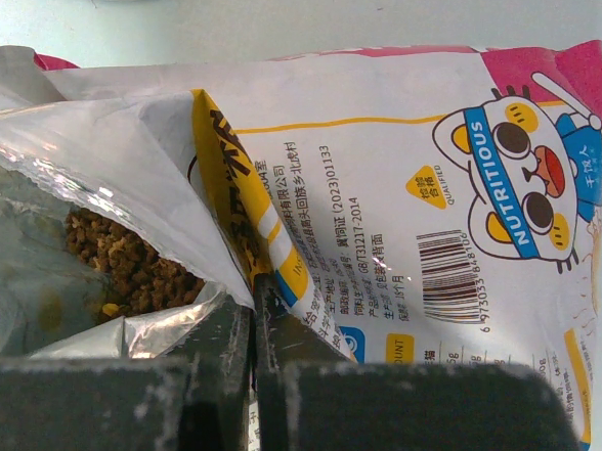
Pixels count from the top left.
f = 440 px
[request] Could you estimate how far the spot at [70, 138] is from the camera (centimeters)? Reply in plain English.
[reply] It's 9.1 centimetres away.
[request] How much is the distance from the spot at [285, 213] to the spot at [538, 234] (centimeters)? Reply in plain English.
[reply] It comes to 7.9 centimetres.
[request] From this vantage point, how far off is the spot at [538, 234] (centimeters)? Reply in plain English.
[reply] 14.4 centimetres from the camera.
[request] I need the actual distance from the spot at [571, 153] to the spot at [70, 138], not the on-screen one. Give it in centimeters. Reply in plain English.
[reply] ~15.0 centimetres
